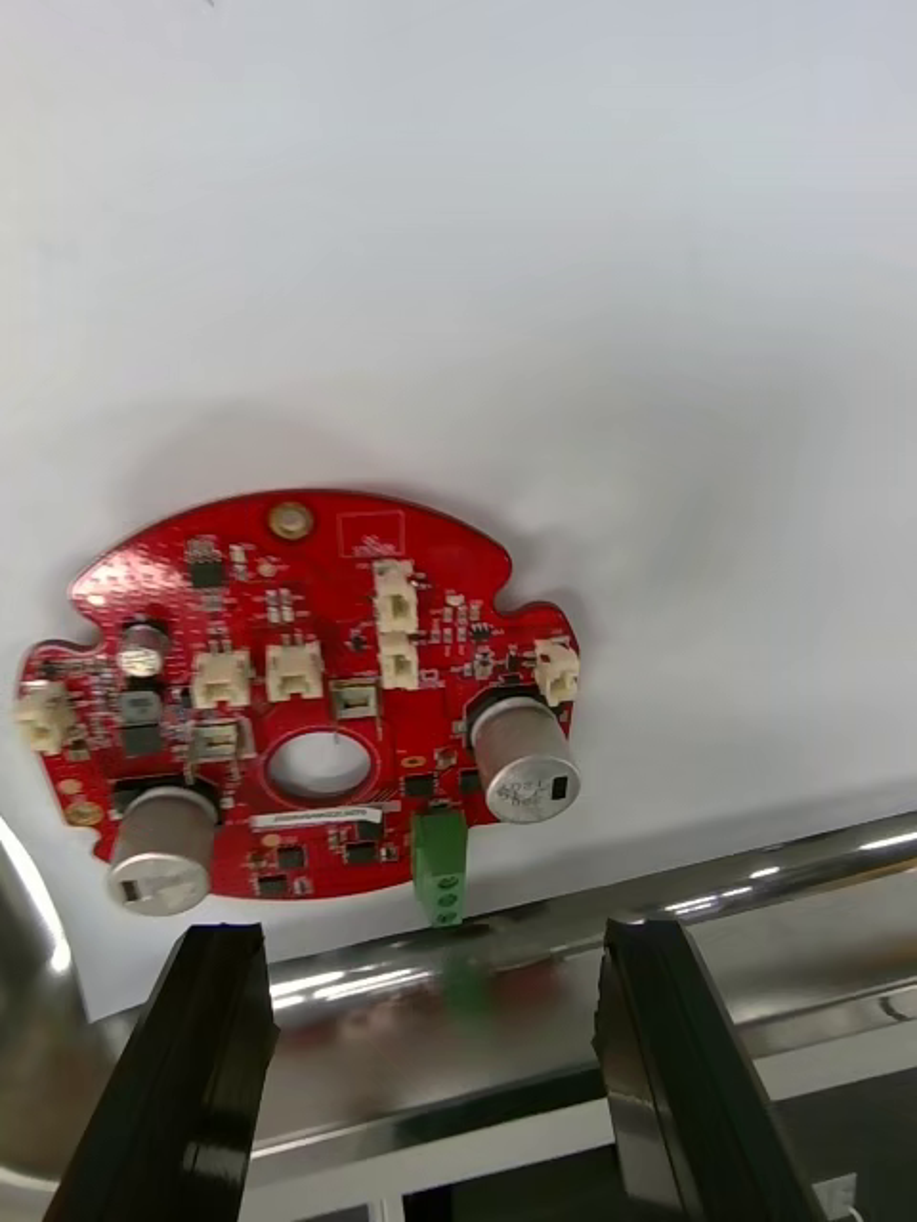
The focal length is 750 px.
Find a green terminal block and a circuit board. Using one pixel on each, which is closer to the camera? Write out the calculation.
Green terminal block: pixel (438, 850), depth ≈ 13.8 cm
Circuit board: pixel (256, 625), depth ≈ 11.6 cm
Comparison: 11.6 < 13.8
Answer: circuit board
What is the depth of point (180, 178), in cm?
10.3
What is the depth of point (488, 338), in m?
0.118
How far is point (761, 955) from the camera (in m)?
0.150
